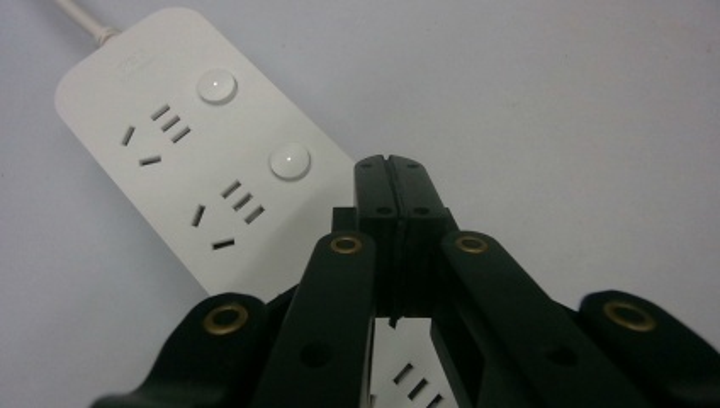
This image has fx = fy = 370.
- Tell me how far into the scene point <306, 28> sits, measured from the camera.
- Roughly 19.1 cm.
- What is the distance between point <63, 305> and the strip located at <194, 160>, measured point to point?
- Roughly 8.4 cm.
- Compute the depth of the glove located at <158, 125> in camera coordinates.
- Not in view.
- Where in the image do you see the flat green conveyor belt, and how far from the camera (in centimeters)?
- Can't see any flat green conveyor belt.
